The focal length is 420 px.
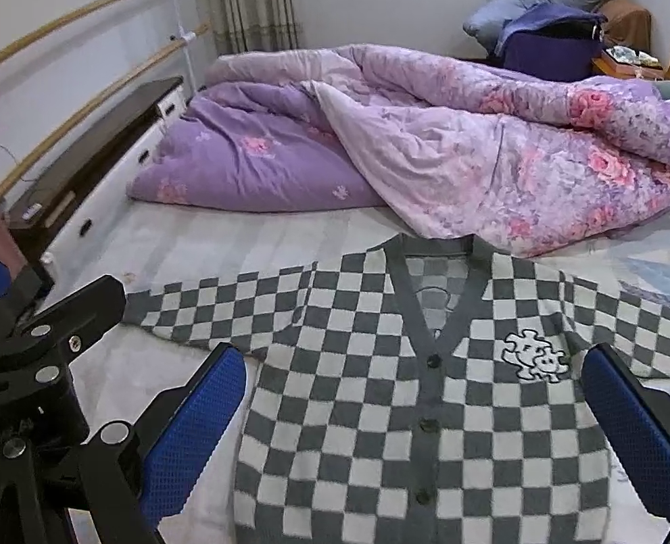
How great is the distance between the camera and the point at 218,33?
9.839 ft

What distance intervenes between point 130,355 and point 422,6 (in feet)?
9.819

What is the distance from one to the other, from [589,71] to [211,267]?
6.765ft

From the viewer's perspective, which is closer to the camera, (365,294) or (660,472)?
(660,472)

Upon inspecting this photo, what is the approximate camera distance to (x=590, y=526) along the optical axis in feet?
1.389

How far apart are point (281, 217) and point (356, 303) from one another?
0.350m

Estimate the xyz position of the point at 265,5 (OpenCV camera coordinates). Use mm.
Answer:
(-638, -2044, 2765)

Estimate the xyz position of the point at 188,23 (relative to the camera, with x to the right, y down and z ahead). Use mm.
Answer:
(-1281, -1926, 2794)

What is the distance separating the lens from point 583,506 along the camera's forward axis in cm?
44.9

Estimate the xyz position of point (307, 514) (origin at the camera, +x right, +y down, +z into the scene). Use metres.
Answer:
(-0.055, 0.350, 0.532)

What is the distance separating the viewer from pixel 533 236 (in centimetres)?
78.5

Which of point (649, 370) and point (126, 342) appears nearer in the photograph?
point (649, 370)

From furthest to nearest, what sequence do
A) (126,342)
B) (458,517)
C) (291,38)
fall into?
(291,38) → (126,342) → (458,517)

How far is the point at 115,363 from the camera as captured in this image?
2.550 ft

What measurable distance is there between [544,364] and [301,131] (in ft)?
2.893

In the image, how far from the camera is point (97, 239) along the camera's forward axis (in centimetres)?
107.0

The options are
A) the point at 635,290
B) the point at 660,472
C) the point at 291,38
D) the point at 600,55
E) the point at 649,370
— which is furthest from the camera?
the point at 291,38

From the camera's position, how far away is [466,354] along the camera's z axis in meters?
0.684

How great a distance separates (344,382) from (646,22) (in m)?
2.376

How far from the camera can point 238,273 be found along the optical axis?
923 millimetres

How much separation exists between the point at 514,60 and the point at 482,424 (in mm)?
1962

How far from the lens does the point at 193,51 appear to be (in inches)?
110.37
